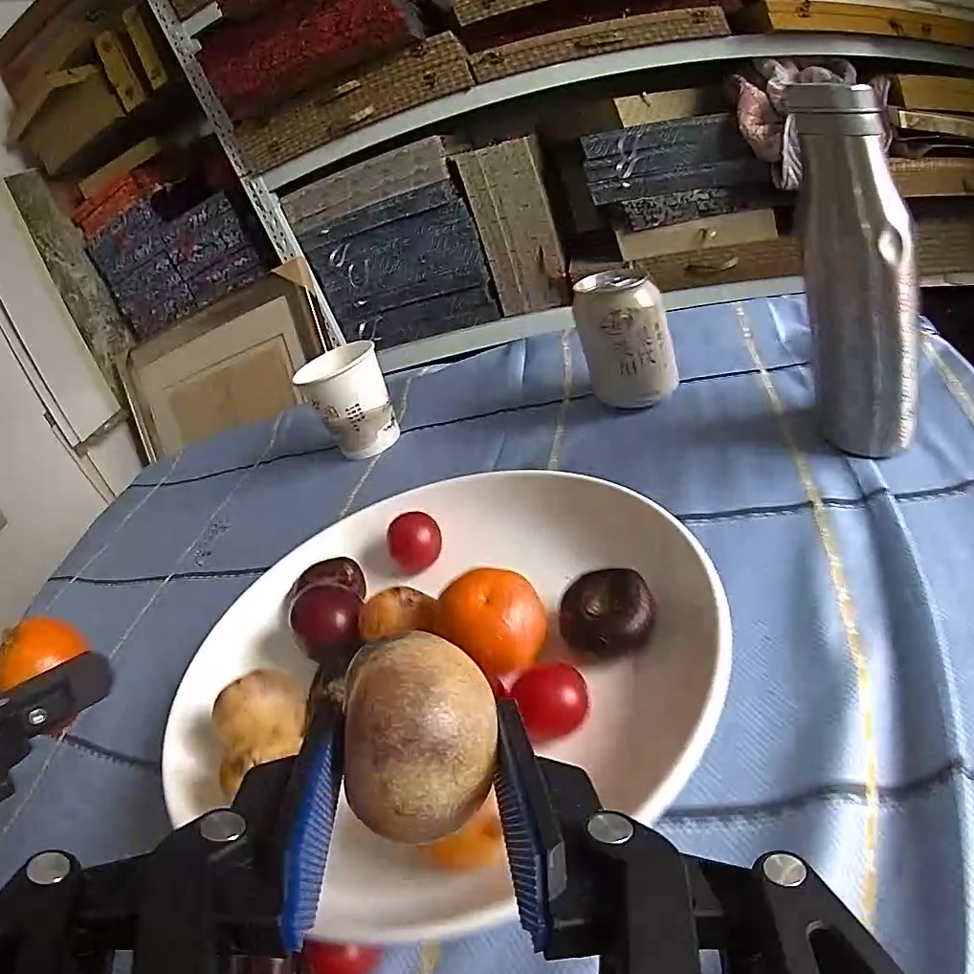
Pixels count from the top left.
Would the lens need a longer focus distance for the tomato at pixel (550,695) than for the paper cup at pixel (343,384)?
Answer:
No
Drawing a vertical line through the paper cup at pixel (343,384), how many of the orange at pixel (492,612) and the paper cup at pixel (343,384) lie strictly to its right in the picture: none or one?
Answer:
One
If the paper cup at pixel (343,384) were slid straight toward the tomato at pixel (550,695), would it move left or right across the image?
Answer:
Right
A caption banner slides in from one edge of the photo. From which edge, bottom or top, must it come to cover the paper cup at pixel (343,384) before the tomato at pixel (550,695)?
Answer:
Top
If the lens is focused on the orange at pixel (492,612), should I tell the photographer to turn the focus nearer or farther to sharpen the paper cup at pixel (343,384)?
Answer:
Farther
